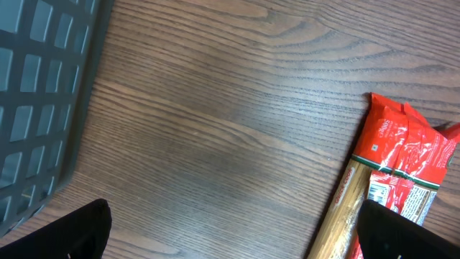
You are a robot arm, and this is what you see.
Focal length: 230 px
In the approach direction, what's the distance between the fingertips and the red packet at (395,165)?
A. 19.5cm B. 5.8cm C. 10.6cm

C.

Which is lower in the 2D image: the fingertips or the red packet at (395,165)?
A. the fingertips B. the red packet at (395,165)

A.

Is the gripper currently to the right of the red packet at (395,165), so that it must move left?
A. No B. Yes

A.

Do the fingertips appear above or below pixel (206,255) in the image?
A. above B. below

A.

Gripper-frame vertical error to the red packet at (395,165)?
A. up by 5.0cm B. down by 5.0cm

B.

